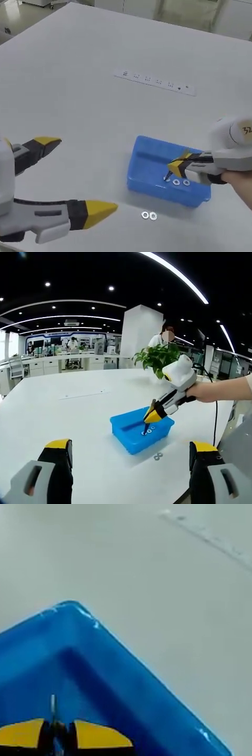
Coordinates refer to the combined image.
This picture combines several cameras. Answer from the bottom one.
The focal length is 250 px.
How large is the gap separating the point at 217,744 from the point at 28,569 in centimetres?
28.1

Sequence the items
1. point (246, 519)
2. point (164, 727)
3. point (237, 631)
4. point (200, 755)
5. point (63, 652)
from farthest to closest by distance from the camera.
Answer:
1. point (246, 519)
2. point (237, 631)
3. point (63, 652)
4. point (164, 727)
5. point (200, 755)

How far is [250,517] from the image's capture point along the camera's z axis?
50.9 centimetres

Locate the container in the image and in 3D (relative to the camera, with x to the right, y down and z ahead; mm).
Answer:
(31, 658), at (-75, 24, 189)

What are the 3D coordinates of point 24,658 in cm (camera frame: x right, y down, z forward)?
(-7.9, 2.4, 18.3)

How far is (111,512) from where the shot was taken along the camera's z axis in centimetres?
42.5

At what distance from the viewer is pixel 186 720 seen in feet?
0.463

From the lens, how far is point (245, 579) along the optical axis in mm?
331

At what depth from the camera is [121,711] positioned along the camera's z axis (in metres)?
0.185

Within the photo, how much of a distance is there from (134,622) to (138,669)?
102mm

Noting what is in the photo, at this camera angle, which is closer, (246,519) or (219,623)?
(219,623)

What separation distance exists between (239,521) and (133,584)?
14.35 inches

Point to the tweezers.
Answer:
[53, 709]

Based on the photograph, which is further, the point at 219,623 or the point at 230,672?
the point at 219,623

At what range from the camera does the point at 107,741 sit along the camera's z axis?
0.292ft

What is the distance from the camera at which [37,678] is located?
195 millimetres

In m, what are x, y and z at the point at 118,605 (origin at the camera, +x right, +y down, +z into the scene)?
(-0.008, -0.026, 0.267)

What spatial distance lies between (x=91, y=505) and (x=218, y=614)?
324mm

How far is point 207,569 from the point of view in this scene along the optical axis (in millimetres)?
335
